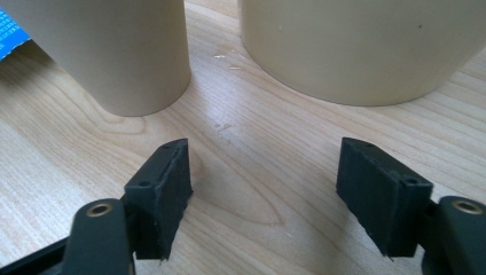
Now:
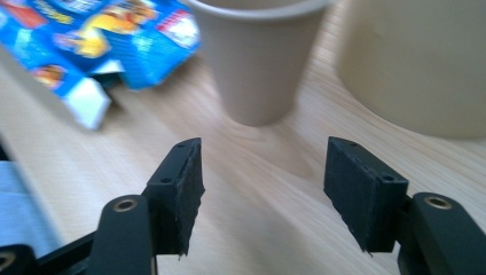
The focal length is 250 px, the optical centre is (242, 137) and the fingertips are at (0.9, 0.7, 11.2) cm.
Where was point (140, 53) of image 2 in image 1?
out of view
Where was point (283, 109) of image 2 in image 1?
[176, 92]
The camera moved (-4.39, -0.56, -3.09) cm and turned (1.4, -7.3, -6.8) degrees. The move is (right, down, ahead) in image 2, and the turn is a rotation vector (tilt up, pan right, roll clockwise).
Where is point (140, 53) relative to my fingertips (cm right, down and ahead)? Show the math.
Match in image 1: out of view, so can't triangulate
Depth by eye ≈ 16.8 cm
Right of the camera = (x - centre x) * depth / focal length = (140 - 242) * 16.8 / 250 = -6.9 cm
Down from the camera = (y - centre y) * depth / focal length = (53 - 137) * 16.8 / 250 = -5.6 cm
Offset = (right, down, depth) - fingertips = (-6.9, -5.6, 16.8) - (0.9, 0.7, 11.2) = (-7.8, -6.3, 5.6) cm
Between the fingers? no
